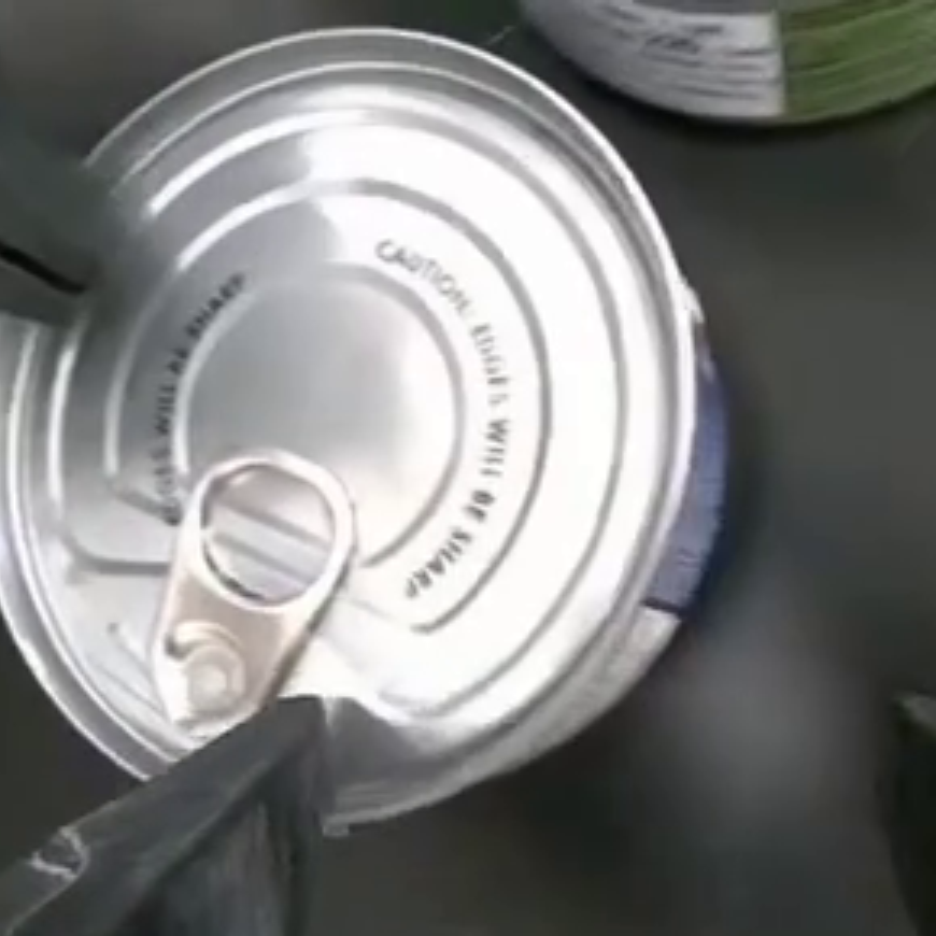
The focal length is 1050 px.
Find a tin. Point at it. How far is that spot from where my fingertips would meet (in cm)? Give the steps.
Where the fingertips would meet: at (630, 750), depth: about 10.9 cm
Tin: at (353, 434), depth: about 11.3 cm
Ahead = object depth - fingertip depth = 11.3 - 10.9 = 0.4 cm
Right of the fingertips: about -2.9 cm
Down from the fingertips: about -3.3 cm
Total distance = sqrt(ahead^2 + right^2 + down^2) = sqrt(0.4^2 + (-2.9)^2 + (-3.3)^2) = 4.4 cm
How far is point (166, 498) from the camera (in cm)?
11.9
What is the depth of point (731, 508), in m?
0.13
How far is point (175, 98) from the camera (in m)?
0.12
